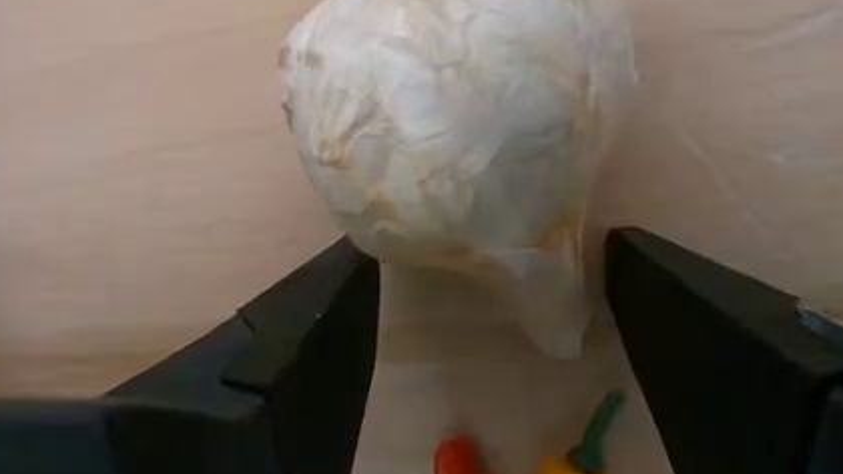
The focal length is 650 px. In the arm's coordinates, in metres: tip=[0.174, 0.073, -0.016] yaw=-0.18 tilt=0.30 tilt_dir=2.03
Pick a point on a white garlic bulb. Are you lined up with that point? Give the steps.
White garlic bulb: at (456, 125)
Where the gripper would land: (490, 262)
Gap right in the picture ~ -0.001 m
Gap up in the picture ~ 0.026 m
Picture right, in the arm's axes = (cos(yaw), sin(yaw)) = (cos(-0.18), sin(-0.18)) = (0.984, -0.179)
Picture up, in the arm's axes = (-sin(yaw), cos(yaw)) = (0.179, 0.984)
Move = gap right * picture right + gap up * picture up = -0.001 * (0.984, -0.179) + 0.026 * (0.179, 0.984) = (0.004, 0.026) m
Target = tip + move = (0.174, 0.073) + (0.004, 0.026) = (0.178, 0.099) m
Length of the move = sqrt(0.004**2 + 0.026**2) = 0.026 m
Lined up (within 0.02 m)? 0.026 >= 0.02, so no
